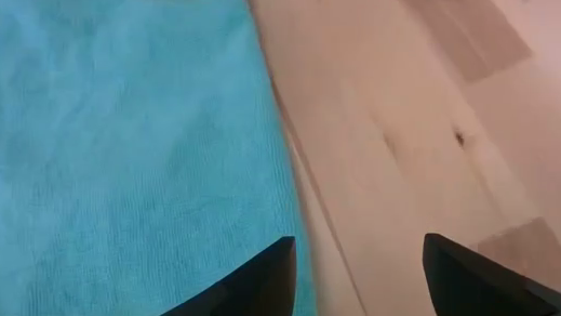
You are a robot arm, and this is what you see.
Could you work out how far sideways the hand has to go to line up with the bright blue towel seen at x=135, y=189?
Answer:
left 11.1 cm
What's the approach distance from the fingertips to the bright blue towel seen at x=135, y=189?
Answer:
7.7 cm
